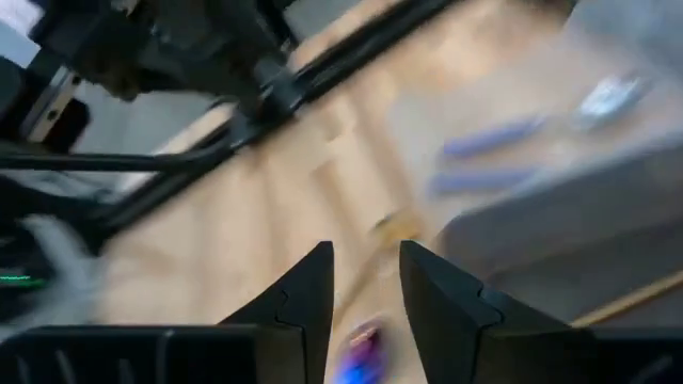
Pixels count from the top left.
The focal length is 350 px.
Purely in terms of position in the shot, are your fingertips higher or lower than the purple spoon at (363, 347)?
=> Higher.
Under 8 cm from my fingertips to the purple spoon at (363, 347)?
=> No.
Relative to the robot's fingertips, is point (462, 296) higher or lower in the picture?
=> Lower.
